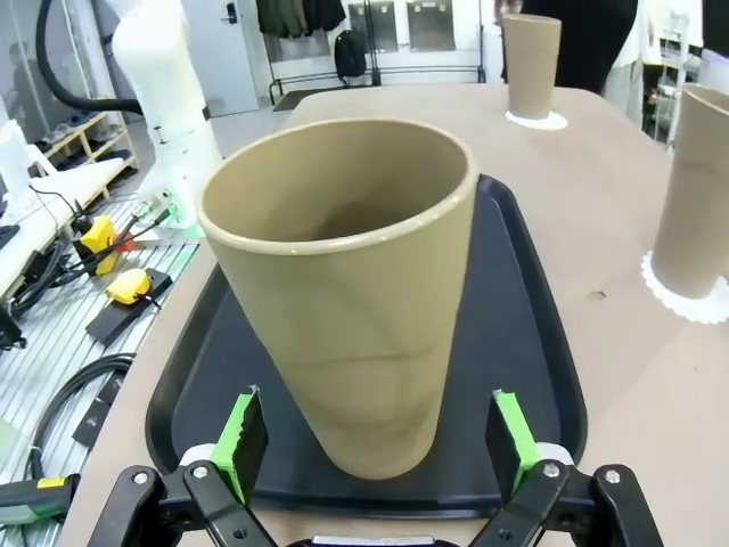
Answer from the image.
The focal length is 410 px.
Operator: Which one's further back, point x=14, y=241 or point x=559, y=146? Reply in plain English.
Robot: Comparing point x=14, y=241 with point x=559, y=146, the object at greater depth is point x=14, y=241.
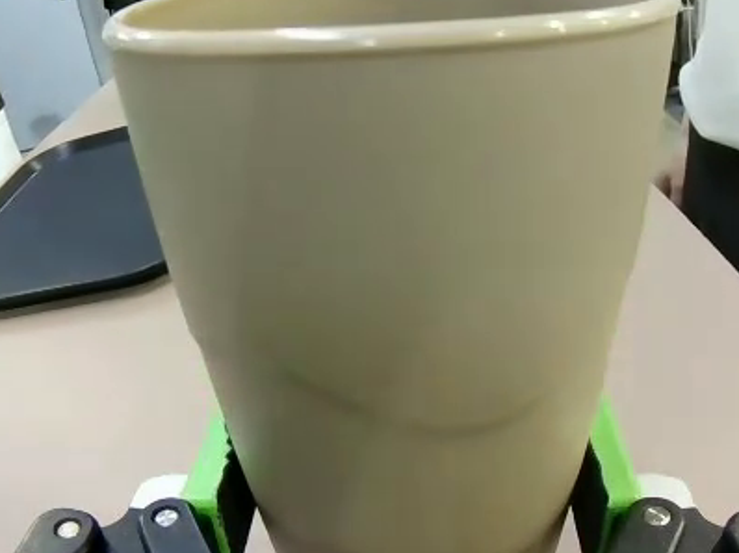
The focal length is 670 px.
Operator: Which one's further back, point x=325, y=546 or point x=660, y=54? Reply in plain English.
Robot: Comparing point x=325, y=546 with point x=660, y=54, the object at greater depth is point x=325, y=546.
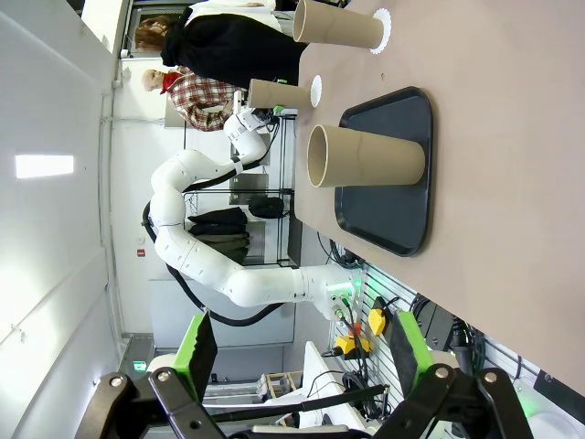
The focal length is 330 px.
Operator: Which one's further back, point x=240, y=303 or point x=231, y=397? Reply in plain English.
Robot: Comparing point x=240, y=303 with point x=231, y=397, the object at greater depth is point x=231, y=397.
